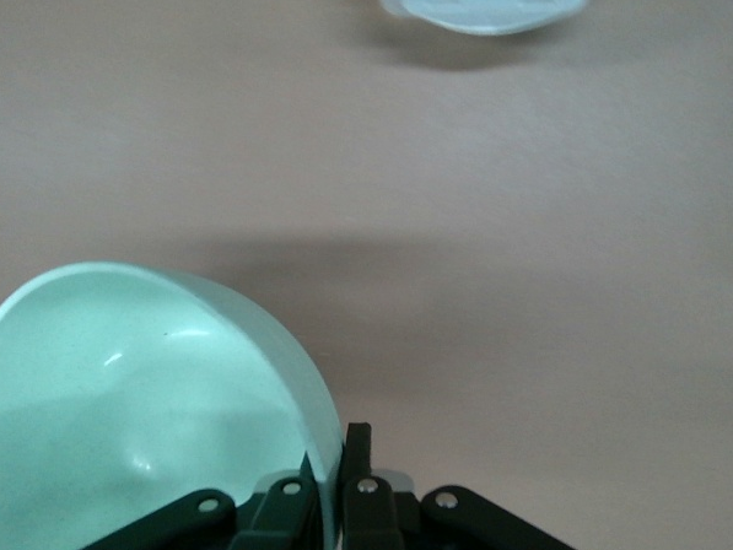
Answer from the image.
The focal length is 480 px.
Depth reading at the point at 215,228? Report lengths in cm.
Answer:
around 30.6 cm
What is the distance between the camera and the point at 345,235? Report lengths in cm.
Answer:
around 29.8 cm
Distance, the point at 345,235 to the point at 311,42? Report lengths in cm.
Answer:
around 11.5 cm
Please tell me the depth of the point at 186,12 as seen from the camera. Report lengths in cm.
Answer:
around 28.6 cm
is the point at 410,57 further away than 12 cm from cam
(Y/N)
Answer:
Y
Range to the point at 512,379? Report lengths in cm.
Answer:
around 29.8 cm
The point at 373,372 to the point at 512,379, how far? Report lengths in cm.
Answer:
around 8.8 cm
